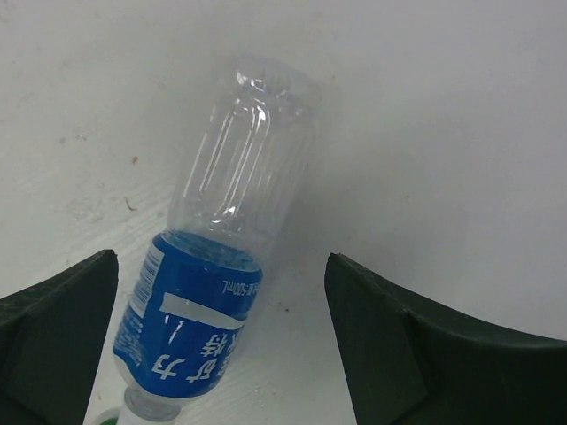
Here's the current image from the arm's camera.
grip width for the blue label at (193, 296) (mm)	56
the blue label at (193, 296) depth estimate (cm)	17.3
